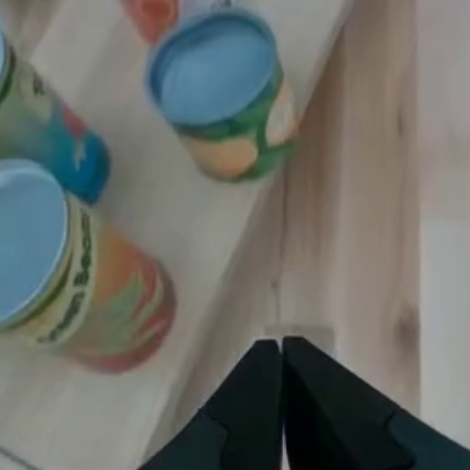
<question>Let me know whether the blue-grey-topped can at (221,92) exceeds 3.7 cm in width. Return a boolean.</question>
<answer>True</answer>
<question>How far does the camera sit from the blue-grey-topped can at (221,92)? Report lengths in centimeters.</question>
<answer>Around 25.8 cm</answer>
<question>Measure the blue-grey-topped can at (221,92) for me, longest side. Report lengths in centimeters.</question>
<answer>Around 8.0 cm</answer>
